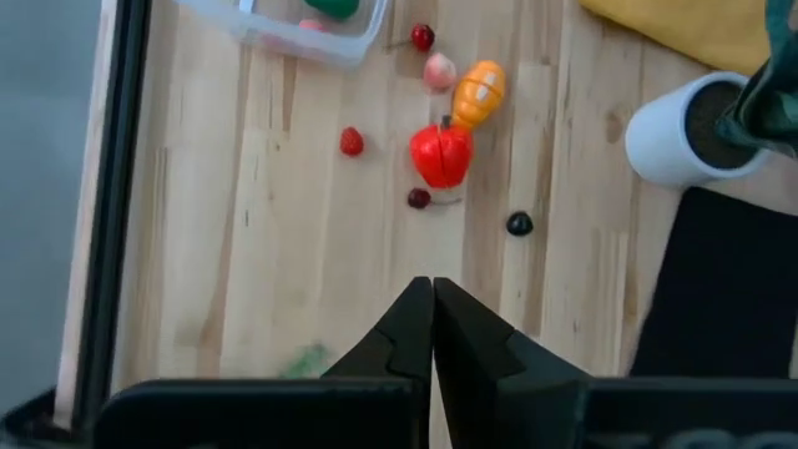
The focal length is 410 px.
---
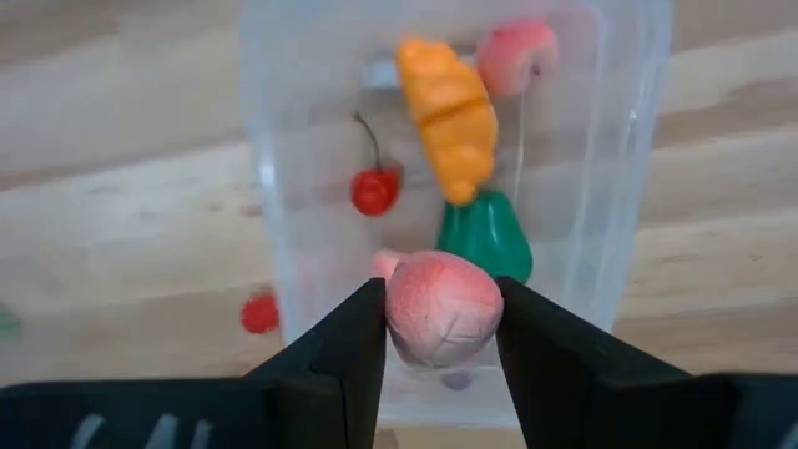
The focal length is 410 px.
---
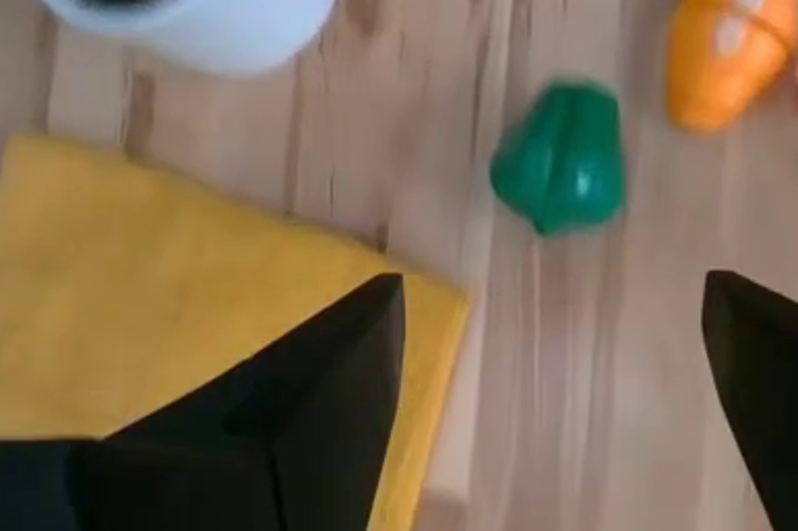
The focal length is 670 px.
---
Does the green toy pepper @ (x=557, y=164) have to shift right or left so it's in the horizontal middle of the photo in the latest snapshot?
left
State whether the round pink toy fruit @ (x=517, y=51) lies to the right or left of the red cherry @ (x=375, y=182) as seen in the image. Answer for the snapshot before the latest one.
right
